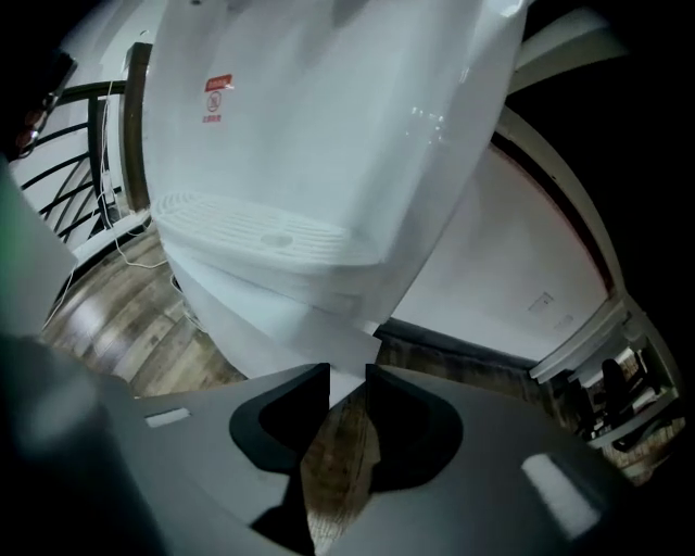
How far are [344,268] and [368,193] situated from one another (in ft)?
0.175

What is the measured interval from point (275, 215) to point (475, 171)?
0.436 feet

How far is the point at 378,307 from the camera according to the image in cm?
12.6

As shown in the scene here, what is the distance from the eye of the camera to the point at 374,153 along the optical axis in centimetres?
8.6

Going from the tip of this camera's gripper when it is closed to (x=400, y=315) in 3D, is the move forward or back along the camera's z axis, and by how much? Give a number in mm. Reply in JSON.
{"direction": "forward", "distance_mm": 385}

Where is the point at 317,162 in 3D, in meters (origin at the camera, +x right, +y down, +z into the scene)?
(-0.020, -0.079, 0.096)

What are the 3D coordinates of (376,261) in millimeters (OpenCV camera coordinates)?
(18, -12, 102)

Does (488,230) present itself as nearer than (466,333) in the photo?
Yes

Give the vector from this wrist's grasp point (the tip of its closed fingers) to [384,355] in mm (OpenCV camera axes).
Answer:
(130, 197, 398)

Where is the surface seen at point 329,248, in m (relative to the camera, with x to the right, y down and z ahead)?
(-0.011, -0.020, 0.101)

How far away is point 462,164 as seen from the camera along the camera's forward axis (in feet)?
0.198

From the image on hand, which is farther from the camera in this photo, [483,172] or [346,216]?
[483,172]

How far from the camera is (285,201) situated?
11.6 cm

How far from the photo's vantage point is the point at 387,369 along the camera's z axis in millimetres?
95

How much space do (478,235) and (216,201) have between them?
0.447 m

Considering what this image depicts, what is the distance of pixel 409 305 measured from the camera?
459 millimetres

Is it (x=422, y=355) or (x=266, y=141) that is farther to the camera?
(x=422, y=355)

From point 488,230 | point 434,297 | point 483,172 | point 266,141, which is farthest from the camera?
point 434,297

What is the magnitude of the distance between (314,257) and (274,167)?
0.080 m

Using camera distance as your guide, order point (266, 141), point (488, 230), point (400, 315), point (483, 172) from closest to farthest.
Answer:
1. point (266, 141)
2. point (483, 172)
3. point (488, 230)
4. point (400, 315)

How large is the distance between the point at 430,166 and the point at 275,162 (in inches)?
4.11

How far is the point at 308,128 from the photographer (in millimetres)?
83

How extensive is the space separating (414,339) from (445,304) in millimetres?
181

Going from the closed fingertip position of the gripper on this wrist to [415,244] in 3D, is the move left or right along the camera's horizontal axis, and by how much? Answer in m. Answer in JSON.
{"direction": "right", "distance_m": 0.047}

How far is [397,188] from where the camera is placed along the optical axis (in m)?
0.083

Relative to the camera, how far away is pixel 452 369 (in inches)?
20.15

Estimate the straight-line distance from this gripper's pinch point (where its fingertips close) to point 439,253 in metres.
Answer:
0.345
